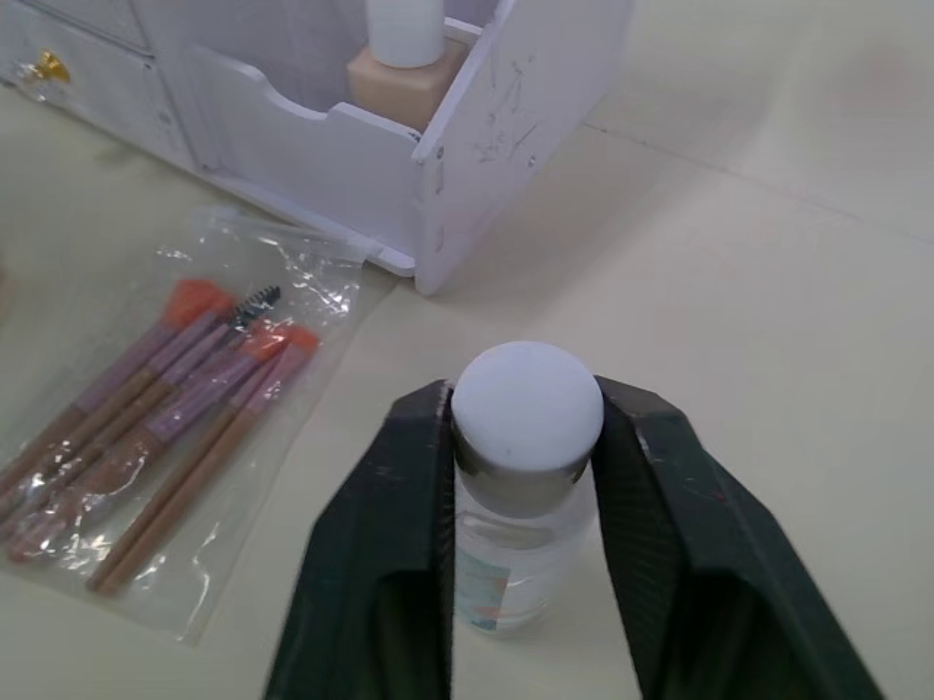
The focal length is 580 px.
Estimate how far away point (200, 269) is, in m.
0.23
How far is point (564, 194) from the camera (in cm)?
26.8
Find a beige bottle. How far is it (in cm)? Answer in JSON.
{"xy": [403, 73], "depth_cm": 18.4}
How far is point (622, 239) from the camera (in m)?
0.25
